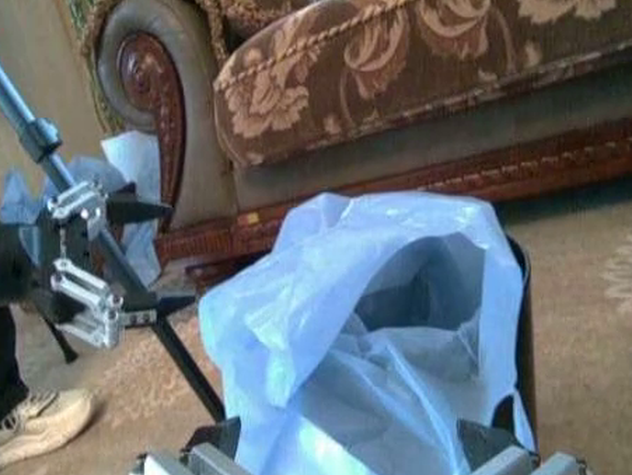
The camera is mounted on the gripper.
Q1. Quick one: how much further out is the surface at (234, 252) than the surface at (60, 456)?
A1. 13.0 inches

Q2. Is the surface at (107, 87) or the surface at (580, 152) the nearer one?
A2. the surface at (580, 152)

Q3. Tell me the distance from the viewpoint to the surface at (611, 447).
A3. 20.7 inches

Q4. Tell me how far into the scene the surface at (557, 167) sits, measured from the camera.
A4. 37.0 inches

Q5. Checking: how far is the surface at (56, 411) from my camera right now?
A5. 35.4 inches

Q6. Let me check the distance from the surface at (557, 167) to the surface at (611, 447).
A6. 20.8 inches

